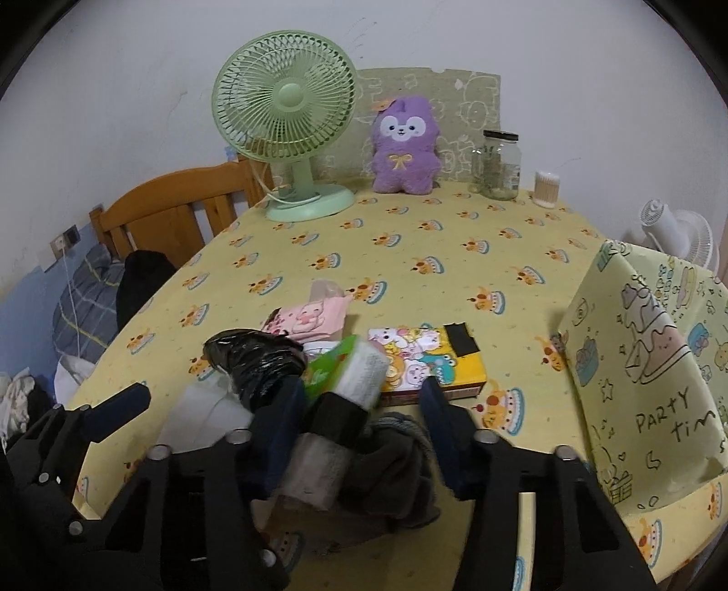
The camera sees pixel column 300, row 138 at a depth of 341 mm.
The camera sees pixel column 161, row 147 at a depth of 578 mm.
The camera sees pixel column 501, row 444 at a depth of 69 mm.
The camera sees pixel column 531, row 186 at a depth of 529 mm.
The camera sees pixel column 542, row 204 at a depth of 455 mm.
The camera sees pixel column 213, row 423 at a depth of 140 mm.
